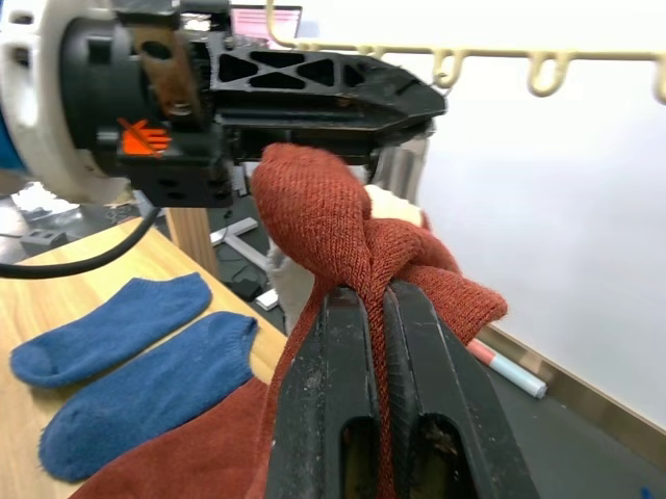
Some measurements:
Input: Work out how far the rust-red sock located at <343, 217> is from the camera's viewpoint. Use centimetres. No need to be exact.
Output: 10
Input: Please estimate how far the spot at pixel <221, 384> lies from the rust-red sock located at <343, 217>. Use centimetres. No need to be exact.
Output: 30
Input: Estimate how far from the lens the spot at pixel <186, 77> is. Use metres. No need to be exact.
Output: 0.10
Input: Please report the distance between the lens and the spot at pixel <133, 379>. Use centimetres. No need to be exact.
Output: 35
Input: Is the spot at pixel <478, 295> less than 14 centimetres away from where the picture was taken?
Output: Yes.
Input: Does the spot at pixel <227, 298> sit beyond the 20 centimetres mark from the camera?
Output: Yes.
